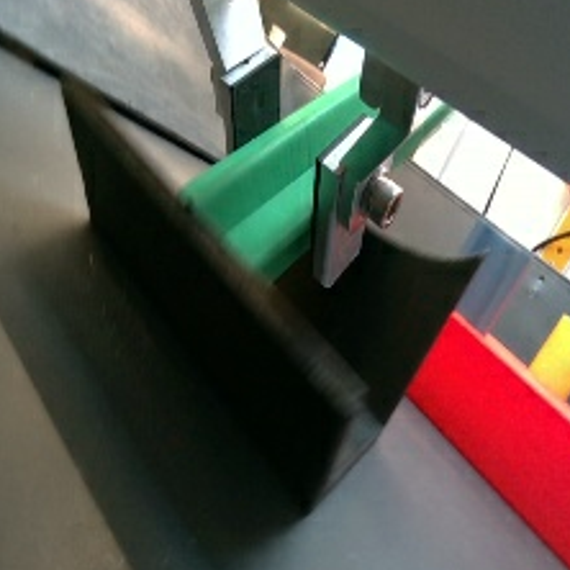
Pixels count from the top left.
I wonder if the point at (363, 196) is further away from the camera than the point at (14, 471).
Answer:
Yes
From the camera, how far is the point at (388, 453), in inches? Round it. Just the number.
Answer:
7
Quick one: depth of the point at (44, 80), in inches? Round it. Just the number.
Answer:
10
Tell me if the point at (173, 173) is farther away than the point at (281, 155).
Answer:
Yes
